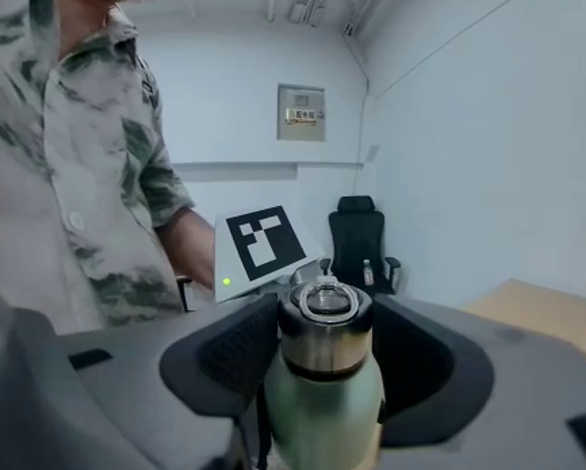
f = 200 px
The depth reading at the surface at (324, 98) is one hundred ninety-three centimetres.
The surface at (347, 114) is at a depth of one hundred ninety-eight centimetres.
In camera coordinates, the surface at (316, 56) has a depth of one hundred seventy-nine centimetres.
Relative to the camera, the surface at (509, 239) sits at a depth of seventy-four centimetres.
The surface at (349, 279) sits one hundred ninety-two centimetres from the camera.
